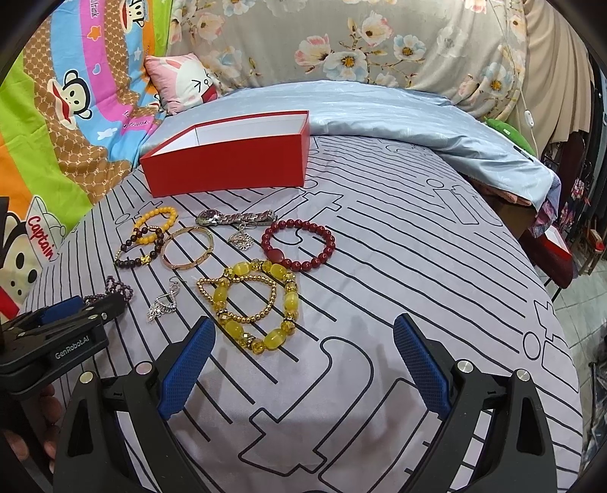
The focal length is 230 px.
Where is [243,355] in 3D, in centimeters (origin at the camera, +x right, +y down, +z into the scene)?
(-3.8, 6.3, 13.5)

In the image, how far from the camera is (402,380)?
0.380 feet

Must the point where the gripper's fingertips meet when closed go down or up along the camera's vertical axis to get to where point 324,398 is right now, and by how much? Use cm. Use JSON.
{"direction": "down", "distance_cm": 4.3}

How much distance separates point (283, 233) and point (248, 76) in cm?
118.2

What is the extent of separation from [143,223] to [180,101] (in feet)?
2.847

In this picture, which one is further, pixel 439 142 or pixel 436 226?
pixel 439 142

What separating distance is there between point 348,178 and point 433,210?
0.381 ft

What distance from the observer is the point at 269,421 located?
0.342ft

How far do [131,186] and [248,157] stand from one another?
0.910 ft

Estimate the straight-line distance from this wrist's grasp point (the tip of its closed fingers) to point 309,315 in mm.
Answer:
26

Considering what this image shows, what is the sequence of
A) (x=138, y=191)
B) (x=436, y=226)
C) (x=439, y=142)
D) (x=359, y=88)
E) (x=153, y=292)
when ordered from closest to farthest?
(x=153, y=292) < (x=436, y=226) < (x=138, y=191) < (x=439, y=142) < (x=359, y=88)

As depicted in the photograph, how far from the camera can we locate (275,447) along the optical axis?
0.092m

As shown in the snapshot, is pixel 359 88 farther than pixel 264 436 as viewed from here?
Yes

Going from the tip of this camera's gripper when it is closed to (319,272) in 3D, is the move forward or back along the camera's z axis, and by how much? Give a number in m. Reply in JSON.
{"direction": "forward", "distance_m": 0.052}

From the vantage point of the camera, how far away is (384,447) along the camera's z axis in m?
0.088

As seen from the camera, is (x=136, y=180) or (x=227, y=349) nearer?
(x=227, y=349)

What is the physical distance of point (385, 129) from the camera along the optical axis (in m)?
0.409

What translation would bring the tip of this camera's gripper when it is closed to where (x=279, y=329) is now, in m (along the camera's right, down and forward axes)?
(-0.017, 0.010, 0.013)

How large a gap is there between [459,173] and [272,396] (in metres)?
0.566

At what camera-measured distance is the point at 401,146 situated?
1.295ft

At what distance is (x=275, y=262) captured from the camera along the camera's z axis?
188 millimetres

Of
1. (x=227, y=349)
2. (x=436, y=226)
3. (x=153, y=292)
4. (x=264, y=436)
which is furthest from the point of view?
(x=436, y=226)

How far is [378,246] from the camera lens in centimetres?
19.7

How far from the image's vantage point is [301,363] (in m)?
0.130

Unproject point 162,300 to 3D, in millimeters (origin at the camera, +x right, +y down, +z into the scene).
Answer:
(-117, 37, 165)

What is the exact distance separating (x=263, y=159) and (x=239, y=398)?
23.6 cm

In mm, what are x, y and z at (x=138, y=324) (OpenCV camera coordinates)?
(-133, 55, 148)
